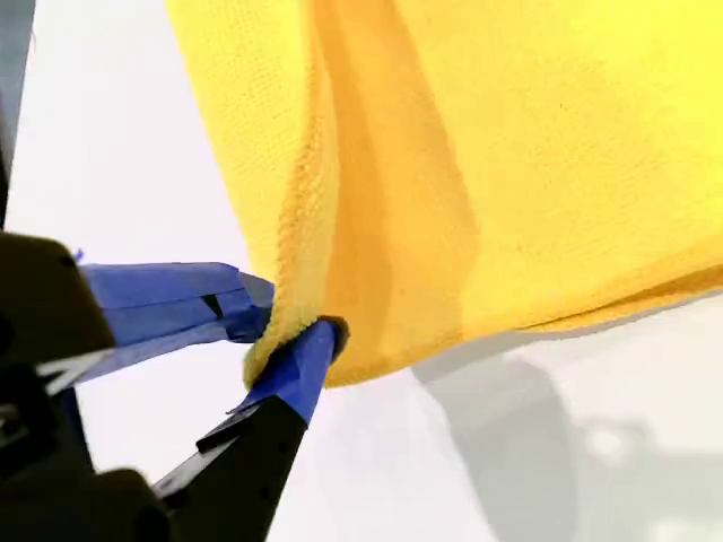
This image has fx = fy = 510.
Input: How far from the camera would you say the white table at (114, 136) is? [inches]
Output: 14.1 in.
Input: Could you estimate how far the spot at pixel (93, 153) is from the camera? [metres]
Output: 0.384 m.
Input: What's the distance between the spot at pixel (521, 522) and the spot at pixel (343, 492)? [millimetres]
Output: 97 mm.
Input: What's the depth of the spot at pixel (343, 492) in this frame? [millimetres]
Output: 251 mm.
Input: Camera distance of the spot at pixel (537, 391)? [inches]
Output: 6.8 in.
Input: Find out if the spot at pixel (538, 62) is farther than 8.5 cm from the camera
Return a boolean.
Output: True
